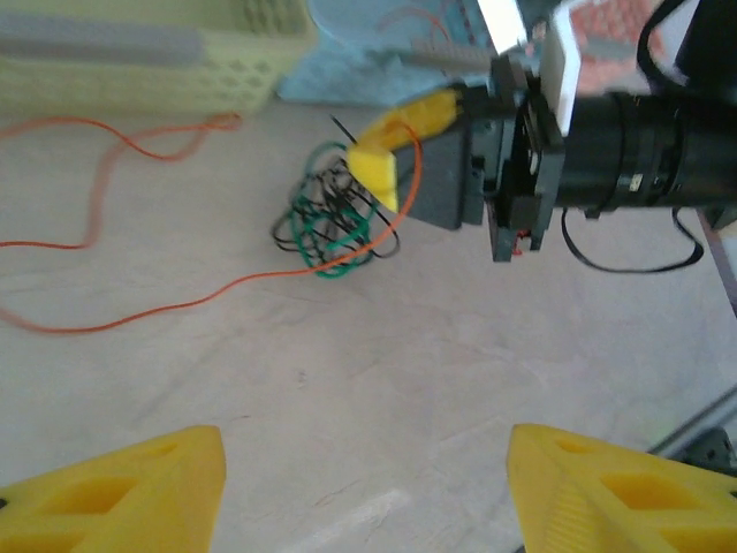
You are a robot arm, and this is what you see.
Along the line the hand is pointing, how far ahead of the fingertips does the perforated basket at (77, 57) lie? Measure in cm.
14.0 cm
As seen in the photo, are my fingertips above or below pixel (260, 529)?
above
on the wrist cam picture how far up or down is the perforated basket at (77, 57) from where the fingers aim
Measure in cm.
7.3 cm up
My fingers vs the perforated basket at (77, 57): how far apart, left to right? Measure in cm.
11.9 cm to the left
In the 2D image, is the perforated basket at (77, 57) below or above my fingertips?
above
